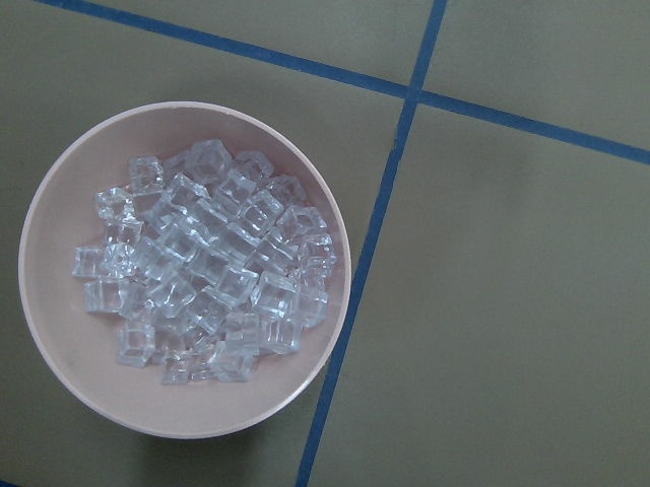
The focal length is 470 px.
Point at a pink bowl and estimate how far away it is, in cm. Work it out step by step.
Location: (75, 340)
Edges: (185, 101), (185, 437)
Size in the image = 437 - 101 = 336 px
Real size ≈ 20.2 cm
Distance = focal length × real size / size in the image = 470 × 20.2 / 336 = 28.3 cm
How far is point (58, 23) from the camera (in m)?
0.375
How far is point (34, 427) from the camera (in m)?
0.386
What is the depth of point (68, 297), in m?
0.318
